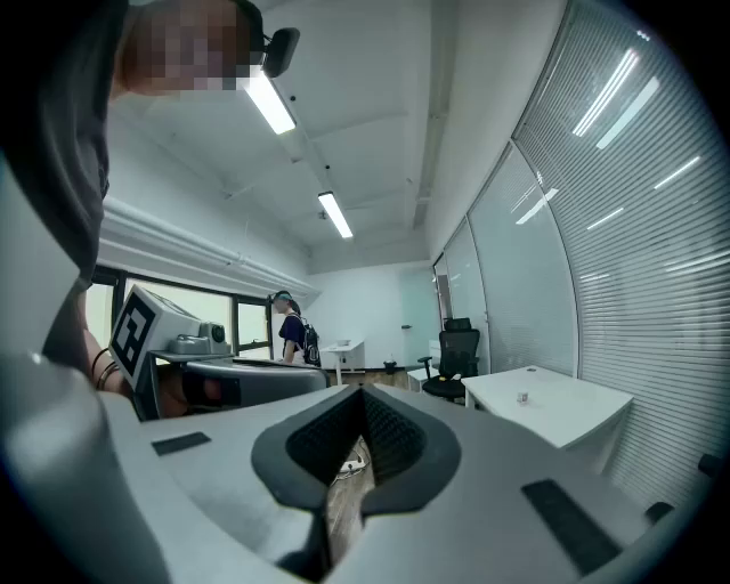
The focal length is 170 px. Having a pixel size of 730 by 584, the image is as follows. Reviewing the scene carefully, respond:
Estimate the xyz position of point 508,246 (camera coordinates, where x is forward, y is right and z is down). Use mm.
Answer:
(1163, 1179, -426)

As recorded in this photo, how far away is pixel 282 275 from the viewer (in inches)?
102.46

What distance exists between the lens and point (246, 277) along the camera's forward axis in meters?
2.32

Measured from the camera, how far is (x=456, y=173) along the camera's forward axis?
172.2cm

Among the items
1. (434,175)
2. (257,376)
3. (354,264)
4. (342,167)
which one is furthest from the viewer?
(354,264)

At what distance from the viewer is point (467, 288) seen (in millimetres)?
2081

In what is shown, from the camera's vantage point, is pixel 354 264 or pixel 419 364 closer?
pixel 419 364

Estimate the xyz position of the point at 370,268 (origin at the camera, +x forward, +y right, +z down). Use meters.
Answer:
(3.970, 0.110, -0.691)

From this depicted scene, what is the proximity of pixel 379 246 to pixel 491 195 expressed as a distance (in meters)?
2.90

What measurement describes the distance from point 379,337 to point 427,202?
304.1 cm

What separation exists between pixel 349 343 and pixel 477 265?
254.0 cm

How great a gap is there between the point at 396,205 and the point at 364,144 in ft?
5.06

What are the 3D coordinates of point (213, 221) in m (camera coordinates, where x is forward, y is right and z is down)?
(1.683, -1.927, -0.976)

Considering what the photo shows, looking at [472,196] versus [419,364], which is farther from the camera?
[419,364]

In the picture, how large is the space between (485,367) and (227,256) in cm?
310.5

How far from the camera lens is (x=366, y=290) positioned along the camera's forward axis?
3.92m

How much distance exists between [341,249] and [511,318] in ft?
12.30

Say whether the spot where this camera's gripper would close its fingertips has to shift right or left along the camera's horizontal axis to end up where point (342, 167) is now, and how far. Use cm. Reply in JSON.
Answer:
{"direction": "left", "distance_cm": 32.0}

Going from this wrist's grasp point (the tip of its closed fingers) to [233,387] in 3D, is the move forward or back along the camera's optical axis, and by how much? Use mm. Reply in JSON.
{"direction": "back", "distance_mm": 22}

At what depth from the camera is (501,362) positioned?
4.457 feet

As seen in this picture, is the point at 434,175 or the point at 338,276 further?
the point at 338,276

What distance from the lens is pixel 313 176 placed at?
2.15 meters

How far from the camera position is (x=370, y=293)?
3.89 meters

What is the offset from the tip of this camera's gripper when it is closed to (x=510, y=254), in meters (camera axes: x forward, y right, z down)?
(1.047, 1.193, -0.410)

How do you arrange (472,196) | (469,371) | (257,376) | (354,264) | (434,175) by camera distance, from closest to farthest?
(257,376)
(472,196)
(469,371)
(434,175)
(354,264)

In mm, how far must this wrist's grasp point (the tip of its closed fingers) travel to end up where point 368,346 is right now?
3783

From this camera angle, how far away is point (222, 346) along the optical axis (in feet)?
0.46
